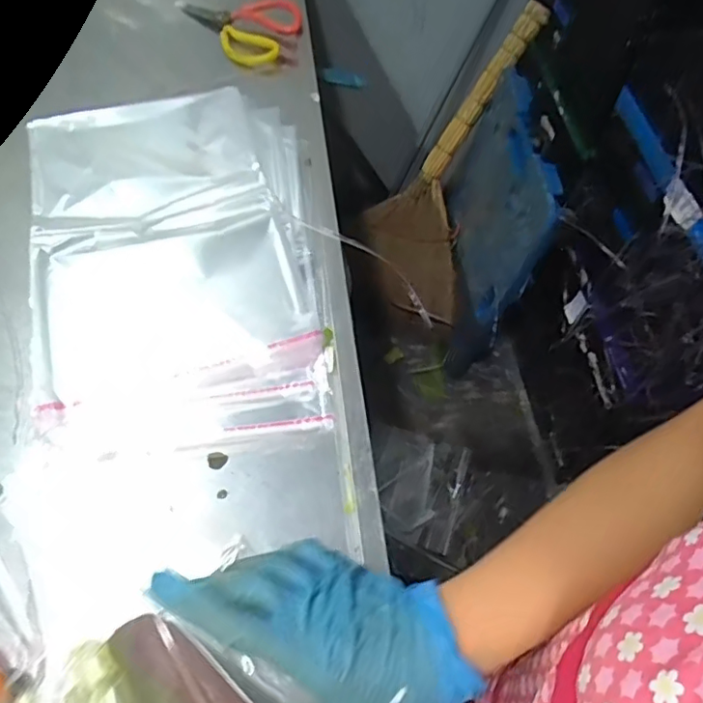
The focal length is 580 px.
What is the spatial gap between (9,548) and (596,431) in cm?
91.9

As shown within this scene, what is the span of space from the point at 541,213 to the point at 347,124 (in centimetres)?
57.6

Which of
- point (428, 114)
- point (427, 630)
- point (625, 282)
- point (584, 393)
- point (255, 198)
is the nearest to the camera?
point (427, 630)

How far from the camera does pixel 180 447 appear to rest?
486mm

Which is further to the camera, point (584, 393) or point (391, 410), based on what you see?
point (391, 410)

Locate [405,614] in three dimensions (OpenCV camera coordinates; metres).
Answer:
(0.030, 0.146, 0.322)

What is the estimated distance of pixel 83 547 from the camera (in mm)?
451

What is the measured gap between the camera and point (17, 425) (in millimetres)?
489

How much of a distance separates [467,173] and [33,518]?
3.731 feet

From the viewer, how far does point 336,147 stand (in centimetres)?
141.5

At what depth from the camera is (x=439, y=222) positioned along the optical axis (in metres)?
1.28

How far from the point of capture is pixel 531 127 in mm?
1102

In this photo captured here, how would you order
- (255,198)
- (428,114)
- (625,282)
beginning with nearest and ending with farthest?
1. (255,198)
2. (625,282)
3. (428,114)

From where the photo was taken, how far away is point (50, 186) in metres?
0.62

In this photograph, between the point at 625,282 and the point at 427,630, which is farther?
the point at 625,282

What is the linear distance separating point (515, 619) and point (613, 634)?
0.12 meters

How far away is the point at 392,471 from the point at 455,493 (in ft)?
0.47

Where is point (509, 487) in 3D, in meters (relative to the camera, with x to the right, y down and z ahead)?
(0.349, 0.300, 1.279)

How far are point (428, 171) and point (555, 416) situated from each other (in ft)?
1.96

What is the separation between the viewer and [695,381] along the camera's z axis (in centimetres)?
85.3

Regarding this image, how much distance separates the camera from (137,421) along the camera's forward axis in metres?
0.49

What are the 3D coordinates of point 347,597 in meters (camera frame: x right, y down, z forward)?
(-0.002, 0.136, 0.322)

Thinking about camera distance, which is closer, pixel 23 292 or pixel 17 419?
pixel 17 419
